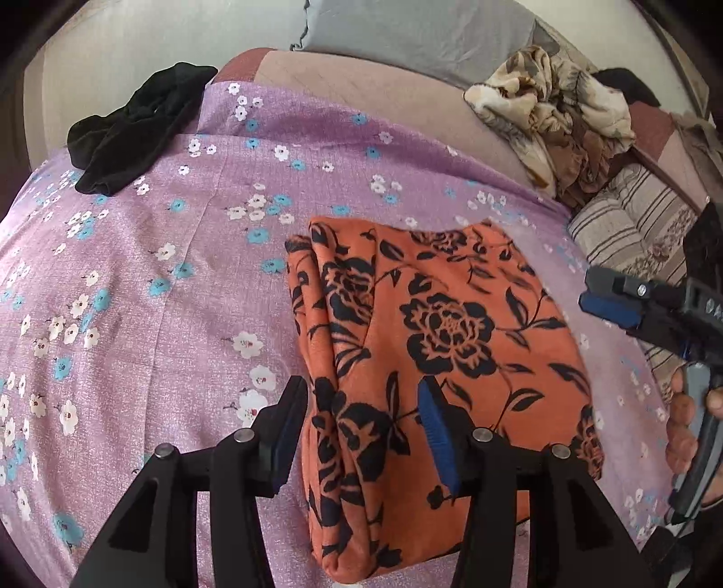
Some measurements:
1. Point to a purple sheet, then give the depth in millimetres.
x=158, y=281, 201 mm
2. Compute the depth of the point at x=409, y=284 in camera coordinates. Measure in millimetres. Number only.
182
